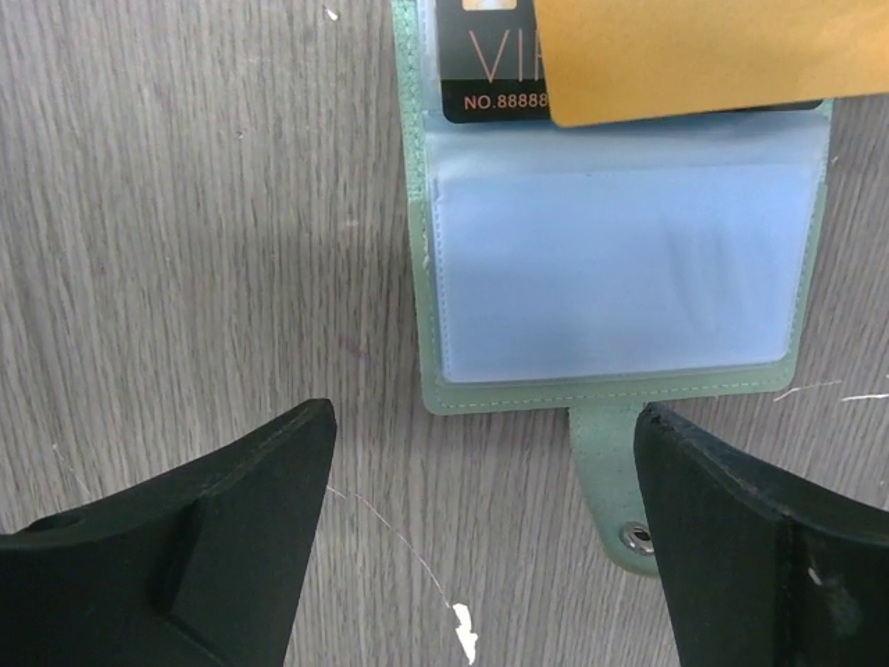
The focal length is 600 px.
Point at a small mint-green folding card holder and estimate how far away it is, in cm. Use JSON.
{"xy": [614, 239], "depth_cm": 14.6}
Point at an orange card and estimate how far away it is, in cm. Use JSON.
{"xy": [647, 59], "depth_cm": 11.6}
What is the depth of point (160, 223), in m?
0.145
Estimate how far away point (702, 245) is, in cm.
14.8
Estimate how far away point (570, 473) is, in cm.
18.2
